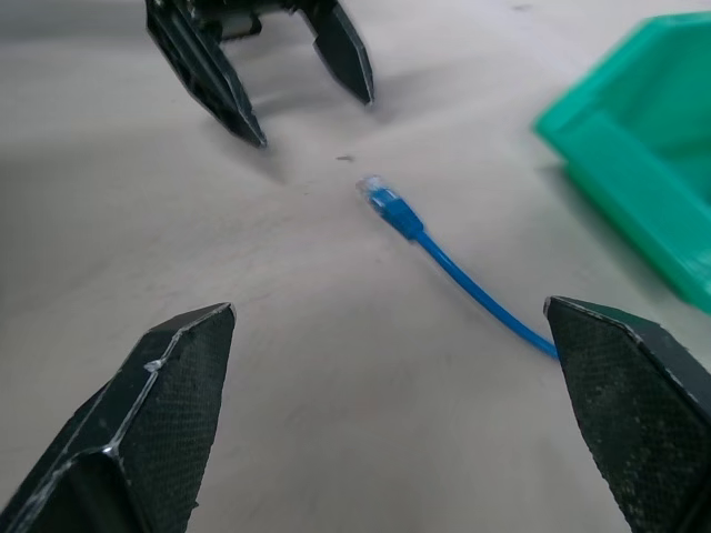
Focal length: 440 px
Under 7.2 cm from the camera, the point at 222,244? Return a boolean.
False
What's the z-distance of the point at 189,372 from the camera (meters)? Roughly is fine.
Estimated at 0.08 m.
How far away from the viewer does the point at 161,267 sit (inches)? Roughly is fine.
Its depth is about 7 in.
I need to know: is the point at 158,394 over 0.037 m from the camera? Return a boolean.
True
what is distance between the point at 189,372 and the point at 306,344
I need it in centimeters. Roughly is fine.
It's about 8 cm.
